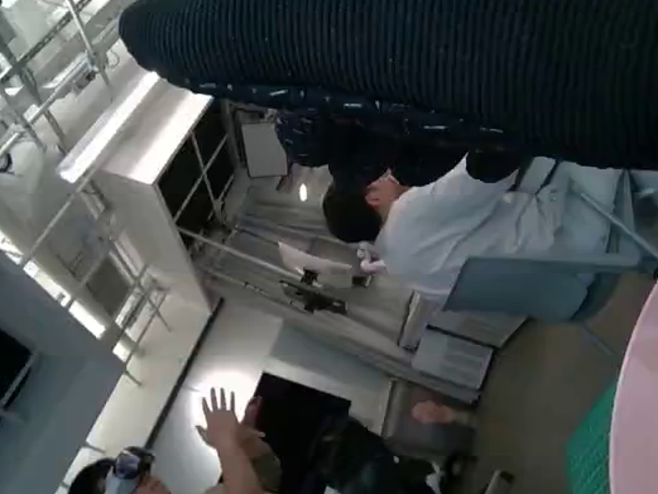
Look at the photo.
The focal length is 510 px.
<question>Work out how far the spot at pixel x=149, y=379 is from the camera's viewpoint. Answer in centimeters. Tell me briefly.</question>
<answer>The range from the camera to the spot at pixel x=149, y=379 is 434.9 centimeters.</answer>
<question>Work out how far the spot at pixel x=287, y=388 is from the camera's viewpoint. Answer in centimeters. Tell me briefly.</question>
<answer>The range from the camera to the spot at pixel x=287, y=388 is 409.2 centimeters.</answer>
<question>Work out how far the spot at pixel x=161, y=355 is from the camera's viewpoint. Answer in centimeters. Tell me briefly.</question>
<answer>The range from the camera to the spot at pixel x=161, y=355 is 444.6 centimeters.</answer>
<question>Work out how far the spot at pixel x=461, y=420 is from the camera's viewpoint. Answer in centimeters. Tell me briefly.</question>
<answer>The range from the camera to the spot at pixel x=461, y=420 is 394.3 centimeters.</answer>
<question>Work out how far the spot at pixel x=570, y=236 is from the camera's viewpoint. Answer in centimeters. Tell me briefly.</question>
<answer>The range from the camera to the spot at pixel x=570, y=236 is 128.4 centimeters.</answer>
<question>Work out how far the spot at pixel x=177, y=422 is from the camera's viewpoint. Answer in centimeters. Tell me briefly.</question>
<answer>The range from the camera to the spot at pixel x=177, y=422 is 423.6 centimeters.</answer>
